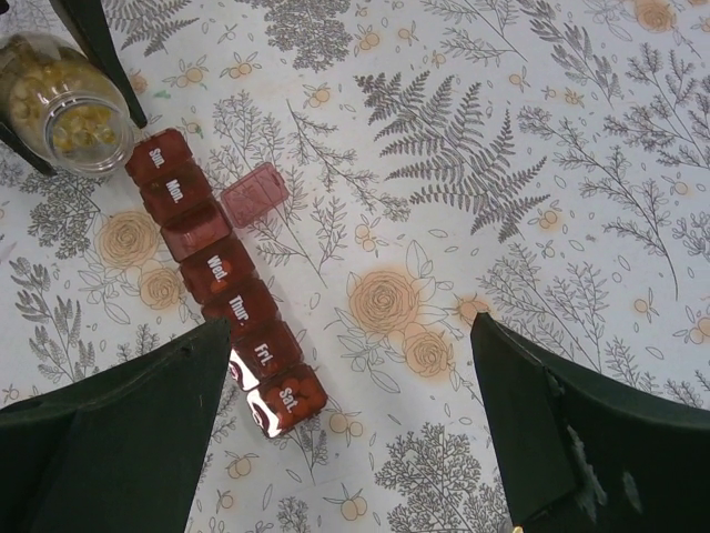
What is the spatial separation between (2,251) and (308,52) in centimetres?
24.7

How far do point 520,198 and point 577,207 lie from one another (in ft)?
0.124

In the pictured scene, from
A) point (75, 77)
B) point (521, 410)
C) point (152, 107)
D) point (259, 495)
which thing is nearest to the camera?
point (521, 410)

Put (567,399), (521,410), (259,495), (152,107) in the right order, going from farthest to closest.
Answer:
(152,107), (259,495), (521,410), (567,399)

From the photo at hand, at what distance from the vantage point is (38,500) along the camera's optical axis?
0.204ft

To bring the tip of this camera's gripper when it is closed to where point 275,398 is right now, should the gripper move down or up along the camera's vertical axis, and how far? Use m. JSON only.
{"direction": "down", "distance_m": 0.050}

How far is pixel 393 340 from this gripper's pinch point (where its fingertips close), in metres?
0.123

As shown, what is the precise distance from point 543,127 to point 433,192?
3.68 inches

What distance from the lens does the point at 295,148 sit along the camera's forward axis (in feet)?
0.979

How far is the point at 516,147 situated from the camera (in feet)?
0.980

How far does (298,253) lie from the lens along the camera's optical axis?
28.1 cm

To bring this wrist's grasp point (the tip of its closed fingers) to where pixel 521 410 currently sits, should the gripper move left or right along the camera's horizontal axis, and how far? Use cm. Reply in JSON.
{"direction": "right", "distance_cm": 4.2}

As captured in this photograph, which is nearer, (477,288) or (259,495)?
(259,495)

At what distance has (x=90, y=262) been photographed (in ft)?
0.915

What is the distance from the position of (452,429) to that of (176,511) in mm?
184

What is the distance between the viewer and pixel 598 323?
0.270 meters

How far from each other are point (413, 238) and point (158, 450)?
0.701ft

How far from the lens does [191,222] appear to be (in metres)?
0.262

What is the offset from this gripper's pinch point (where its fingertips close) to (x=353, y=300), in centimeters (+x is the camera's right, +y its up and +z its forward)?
(0.0, 0.1, 12.4)

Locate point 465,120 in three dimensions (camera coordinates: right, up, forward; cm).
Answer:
(7.7, 10.5, 30.3)

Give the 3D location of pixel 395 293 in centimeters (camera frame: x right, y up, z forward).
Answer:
(2.5, -1.4, 27.4)

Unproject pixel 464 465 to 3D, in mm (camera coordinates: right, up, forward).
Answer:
(63, -112, 251)

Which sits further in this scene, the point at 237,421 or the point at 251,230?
the point at 251,230

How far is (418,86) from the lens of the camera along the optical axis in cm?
31.0

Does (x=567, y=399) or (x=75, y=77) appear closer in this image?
(x=567, y=399)

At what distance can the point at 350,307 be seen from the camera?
27.3 centimetres

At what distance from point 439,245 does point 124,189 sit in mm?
213
